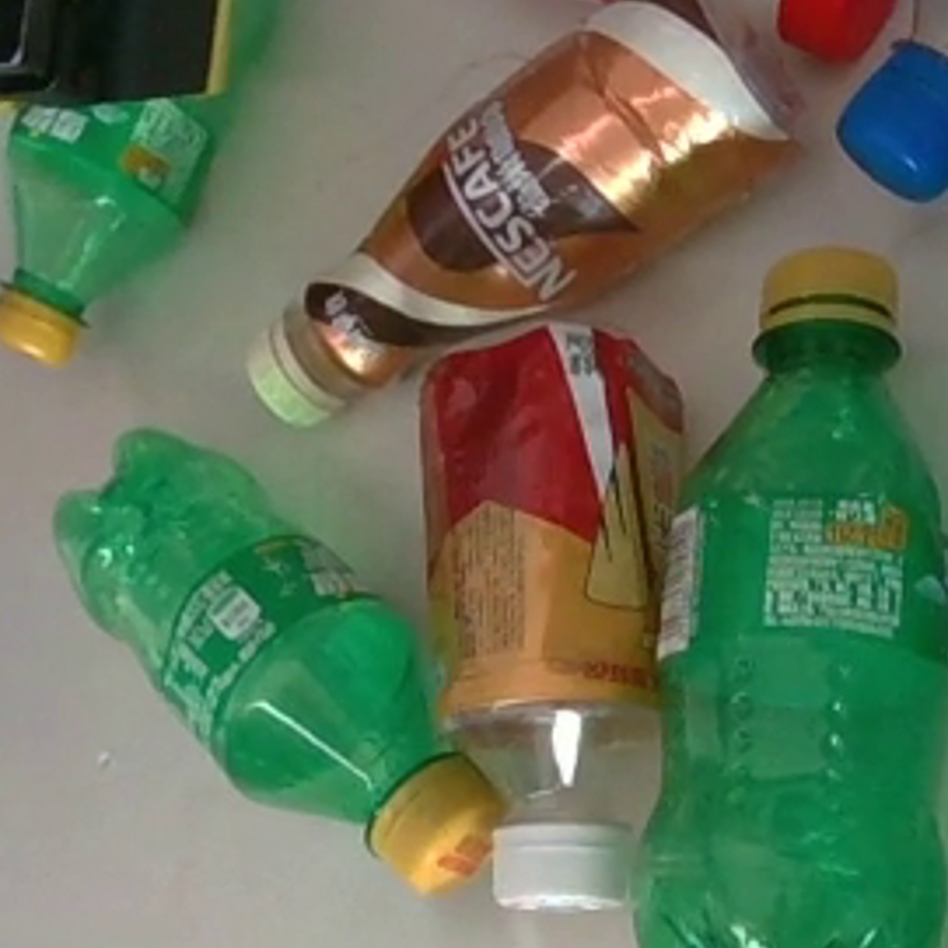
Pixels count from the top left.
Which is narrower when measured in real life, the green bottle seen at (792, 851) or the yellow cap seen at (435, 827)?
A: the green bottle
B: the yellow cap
B: the yellow cap
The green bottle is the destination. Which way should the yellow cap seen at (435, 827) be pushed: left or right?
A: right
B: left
A: right
